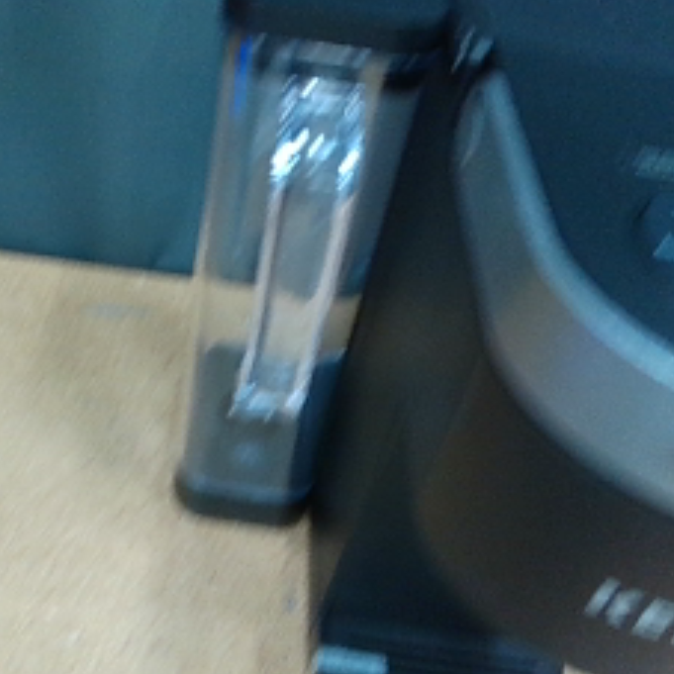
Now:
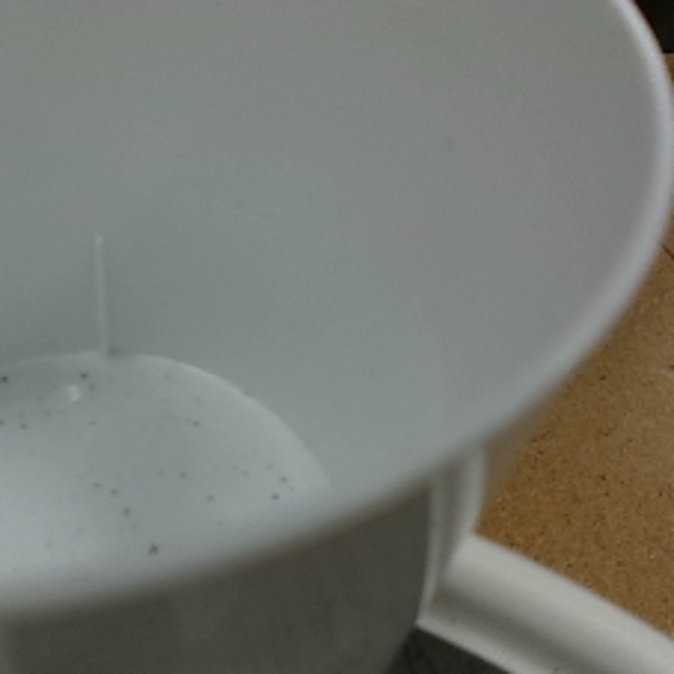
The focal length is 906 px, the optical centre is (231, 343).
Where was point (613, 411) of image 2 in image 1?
out of view
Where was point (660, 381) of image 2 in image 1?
out of view
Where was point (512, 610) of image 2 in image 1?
out of view
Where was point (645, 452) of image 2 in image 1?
out of view
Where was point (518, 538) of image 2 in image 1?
out of view
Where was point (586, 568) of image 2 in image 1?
out of view
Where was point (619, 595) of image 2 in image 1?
out of view
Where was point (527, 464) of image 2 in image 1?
out of view
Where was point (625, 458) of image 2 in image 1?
out of view
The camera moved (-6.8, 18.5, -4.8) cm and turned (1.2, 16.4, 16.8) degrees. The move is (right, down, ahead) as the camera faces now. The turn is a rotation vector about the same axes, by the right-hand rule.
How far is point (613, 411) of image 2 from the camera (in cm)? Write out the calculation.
Same point in image 1: out of view, so can't triangulate
Depth by eye ≈ 47.3 cm
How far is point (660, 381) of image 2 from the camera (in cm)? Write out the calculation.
Same point in image 1: out of view, so can't triangulate
Depth by eye ≈ 49.5 cm
